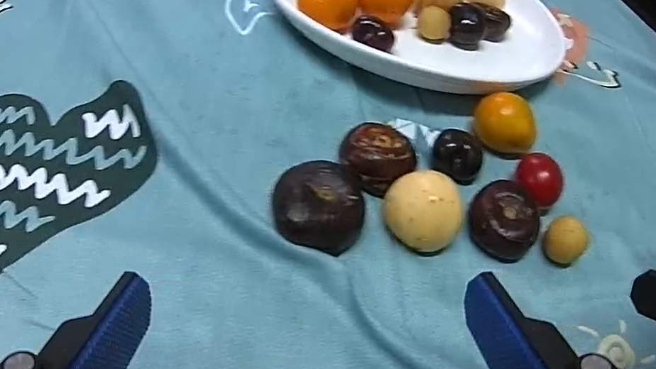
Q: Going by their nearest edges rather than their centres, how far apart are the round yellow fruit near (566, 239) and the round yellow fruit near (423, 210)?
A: 54 millimeters
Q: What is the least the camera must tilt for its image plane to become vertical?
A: 51 degrees
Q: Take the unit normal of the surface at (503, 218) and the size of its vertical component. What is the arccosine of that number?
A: 8 degrees
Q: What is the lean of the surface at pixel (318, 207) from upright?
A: 83 degrees
